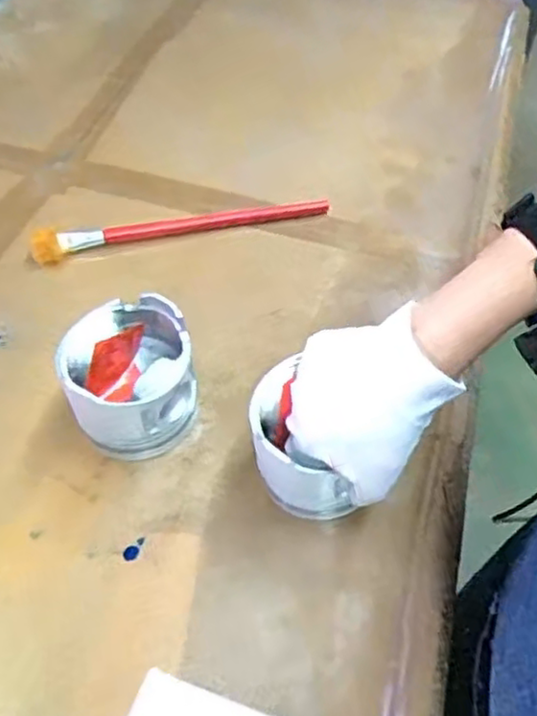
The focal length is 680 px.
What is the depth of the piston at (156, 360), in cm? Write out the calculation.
Endpoints: (142, 294), (142, 459)
True size ~ 12.3 cm
Size in the image = 459 - 294 = 165 px
Distance = focal length * true size / size in the image = 680 * 12.3 / 165 = 50.7 cm
